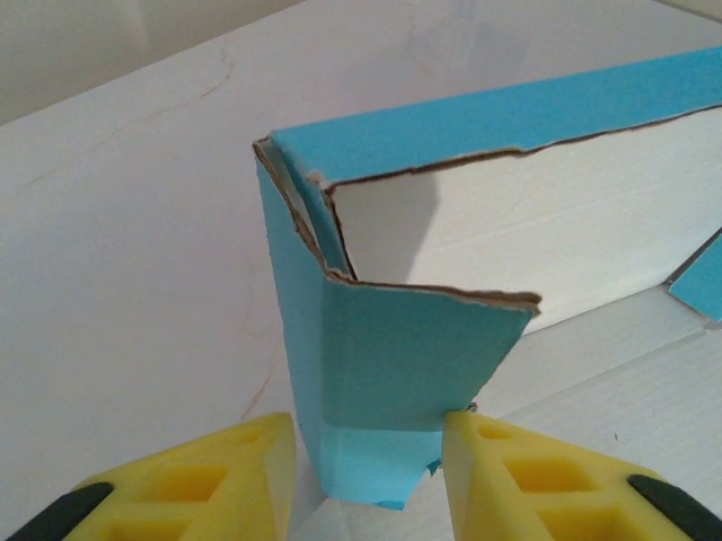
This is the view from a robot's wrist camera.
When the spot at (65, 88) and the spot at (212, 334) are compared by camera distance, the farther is the spot at (65, 88).
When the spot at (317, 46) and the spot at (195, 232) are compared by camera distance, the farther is the spot at (317, 46).
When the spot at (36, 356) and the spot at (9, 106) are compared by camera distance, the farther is the spot at (9, 106).
